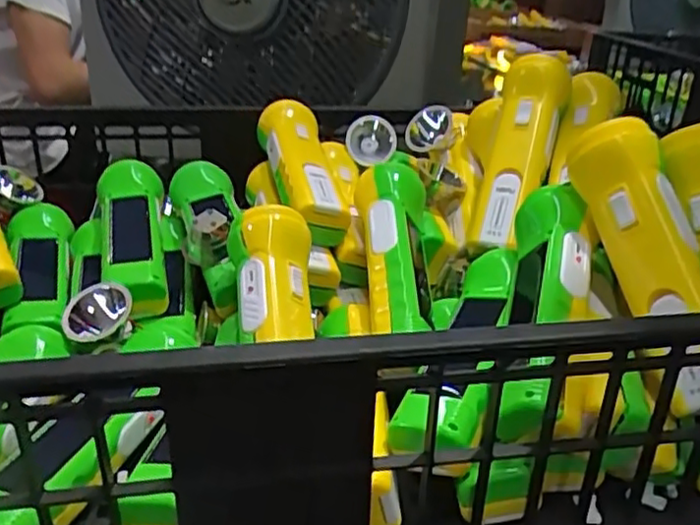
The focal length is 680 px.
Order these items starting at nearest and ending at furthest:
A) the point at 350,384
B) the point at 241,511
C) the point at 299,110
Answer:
the point at 350,384 < the point at 241,511 < the point at 299,110

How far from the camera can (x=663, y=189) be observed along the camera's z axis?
379 millimetres

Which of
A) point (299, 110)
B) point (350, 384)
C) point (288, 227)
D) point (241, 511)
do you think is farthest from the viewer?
point (299, 110)

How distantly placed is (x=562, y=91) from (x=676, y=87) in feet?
2.752

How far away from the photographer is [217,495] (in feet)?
1.016

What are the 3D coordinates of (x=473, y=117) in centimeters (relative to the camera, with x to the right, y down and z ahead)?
(10.6, -12.5, 58.4)

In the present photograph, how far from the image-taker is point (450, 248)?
0.502 m

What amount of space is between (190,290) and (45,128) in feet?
0.703

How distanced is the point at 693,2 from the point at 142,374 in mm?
1828

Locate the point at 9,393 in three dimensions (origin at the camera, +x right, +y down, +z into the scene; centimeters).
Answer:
(-12.9, 5.0, 26.0)

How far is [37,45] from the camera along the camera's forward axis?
1.155 m

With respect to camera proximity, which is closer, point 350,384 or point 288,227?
point 350,384

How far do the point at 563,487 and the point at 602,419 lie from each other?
6.9 cm

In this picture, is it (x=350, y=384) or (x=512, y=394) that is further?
(x=512, y=394)

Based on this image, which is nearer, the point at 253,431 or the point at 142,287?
the point at 253,431

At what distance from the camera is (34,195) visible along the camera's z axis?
1.917 ft

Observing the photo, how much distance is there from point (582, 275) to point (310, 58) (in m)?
0.400

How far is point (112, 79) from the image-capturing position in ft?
2.403

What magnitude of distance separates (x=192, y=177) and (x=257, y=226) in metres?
0.153

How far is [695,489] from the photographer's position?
372mm

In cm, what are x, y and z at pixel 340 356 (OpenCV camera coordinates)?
(-0.4, 3.7, 26.8)

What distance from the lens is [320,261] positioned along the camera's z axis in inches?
18.73

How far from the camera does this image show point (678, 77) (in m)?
1.230
